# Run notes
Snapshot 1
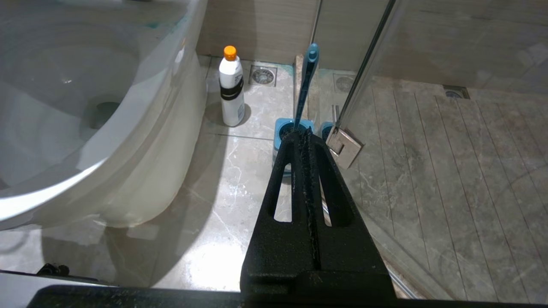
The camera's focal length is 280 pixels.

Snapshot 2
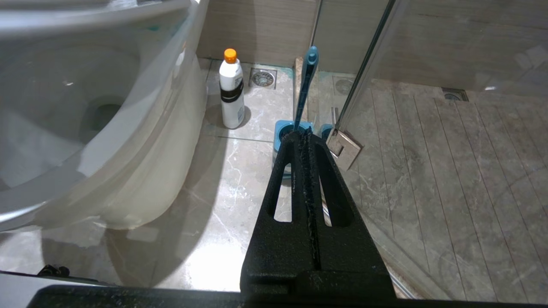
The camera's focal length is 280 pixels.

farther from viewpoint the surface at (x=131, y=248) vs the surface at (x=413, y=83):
surface at (x=131, y=248)
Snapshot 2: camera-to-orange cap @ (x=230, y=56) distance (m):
0.713
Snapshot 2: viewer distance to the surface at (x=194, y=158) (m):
0.843
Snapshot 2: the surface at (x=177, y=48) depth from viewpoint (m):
0.518
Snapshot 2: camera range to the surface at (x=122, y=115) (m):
0.429
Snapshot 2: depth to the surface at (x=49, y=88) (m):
0.581
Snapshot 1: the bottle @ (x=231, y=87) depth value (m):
0.755
